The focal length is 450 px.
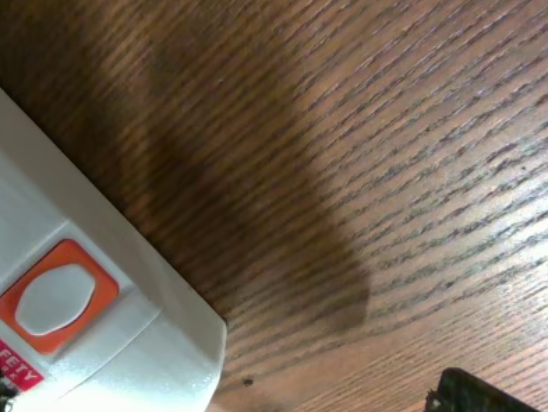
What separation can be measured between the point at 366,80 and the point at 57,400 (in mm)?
94

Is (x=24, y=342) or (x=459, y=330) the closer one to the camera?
(x=24, y=342)

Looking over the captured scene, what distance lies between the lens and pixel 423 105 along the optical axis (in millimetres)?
97

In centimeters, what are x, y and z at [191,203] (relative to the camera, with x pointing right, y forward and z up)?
(-1.9, 10.4, 0.1)

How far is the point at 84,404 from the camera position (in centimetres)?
9.4

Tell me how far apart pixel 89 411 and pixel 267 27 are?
0.295 ft

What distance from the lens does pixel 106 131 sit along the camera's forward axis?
0.319 feet

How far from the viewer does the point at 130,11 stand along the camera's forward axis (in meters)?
0.088

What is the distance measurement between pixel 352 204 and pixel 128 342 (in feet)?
0.189

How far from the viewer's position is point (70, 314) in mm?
86

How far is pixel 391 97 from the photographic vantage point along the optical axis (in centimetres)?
9.7

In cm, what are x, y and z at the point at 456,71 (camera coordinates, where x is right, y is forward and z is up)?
(3.6, 9.5, 2.7)

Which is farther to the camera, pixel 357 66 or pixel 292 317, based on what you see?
pixel 292 317

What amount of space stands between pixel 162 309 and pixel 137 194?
28 mm

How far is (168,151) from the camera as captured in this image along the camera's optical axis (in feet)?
0.326

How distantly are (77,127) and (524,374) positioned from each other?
5.09 inches

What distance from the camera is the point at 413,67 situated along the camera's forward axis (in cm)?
9.5

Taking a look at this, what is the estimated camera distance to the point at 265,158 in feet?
0.330

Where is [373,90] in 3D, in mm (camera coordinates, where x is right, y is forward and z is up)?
(20, 96, 24)

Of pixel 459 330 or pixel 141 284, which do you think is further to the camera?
pixel 459 330
